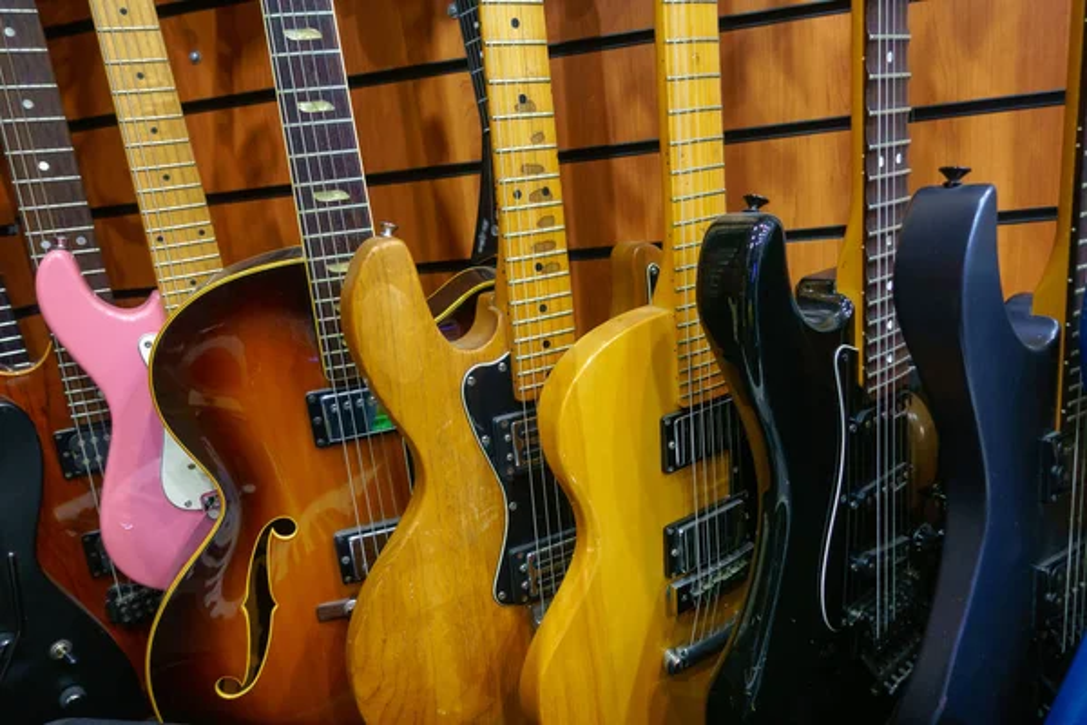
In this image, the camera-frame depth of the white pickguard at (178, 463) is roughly 87.0 cm.
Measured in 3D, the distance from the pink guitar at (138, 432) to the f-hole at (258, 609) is 20.3 cm.
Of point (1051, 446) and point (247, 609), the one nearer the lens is point (1051, 446).
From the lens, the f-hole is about 77.9 cm away.
